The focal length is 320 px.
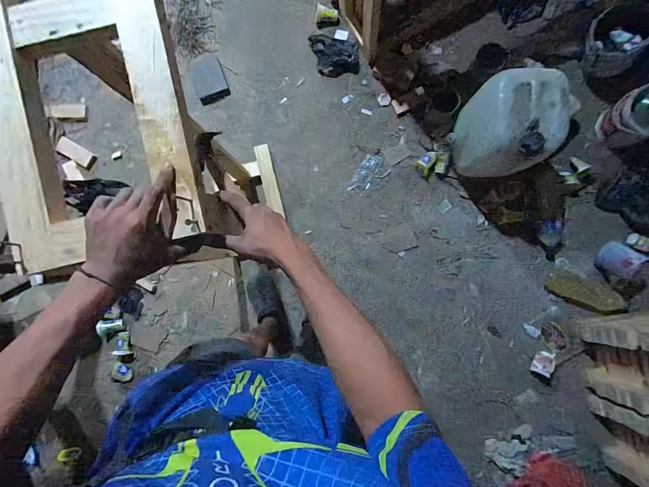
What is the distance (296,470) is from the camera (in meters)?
0.291

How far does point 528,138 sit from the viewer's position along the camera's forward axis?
100.7cm

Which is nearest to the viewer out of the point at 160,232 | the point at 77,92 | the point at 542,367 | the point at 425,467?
the point at 425,467

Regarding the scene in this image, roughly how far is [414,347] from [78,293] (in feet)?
4.178

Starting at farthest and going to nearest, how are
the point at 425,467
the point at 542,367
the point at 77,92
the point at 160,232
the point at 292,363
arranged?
1. the point at 77,92
2. the point at 542,367
3. the point at 292,363
4. the point at 160,232
5. the point at 425,467

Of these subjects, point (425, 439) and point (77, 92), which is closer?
point (425, 439)

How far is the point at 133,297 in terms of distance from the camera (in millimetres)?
1407

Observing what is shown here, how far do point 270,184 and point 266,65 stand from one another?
1.864 feet

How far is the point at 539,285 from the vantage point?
1.325m

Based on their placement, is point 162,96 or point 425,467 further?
point 162,96

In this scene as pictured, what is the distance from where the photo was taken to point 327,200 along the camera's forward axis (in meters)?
1.437

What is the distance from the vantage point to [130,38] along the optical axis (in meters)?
0.424

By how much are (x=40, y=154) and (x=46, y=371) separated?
11.55 inches

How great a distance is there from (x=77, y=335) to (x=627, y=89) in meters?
1.963

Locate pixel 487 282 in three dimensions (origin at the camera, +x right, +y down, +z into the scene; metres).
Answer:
(0.696, 0.165, 1.374)

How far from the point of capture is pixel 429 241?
1.417m

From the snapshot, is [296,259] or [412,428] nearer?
[412,428]

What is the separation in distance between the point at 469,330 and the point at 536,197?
26.87 inches

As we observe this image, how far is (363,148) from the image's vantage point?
4.748 feet

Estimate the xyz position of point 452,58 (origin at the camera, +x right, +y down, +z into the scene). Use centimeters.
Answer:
(55.3, -79.9, 139.3)

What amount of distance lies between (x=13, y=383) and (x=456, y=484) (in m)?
0.412

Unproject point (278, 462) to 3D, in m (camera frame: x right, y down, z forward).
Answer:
(-0.043, 0.205, 0.301)

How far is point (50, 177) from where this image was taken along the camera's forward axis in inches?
17.47
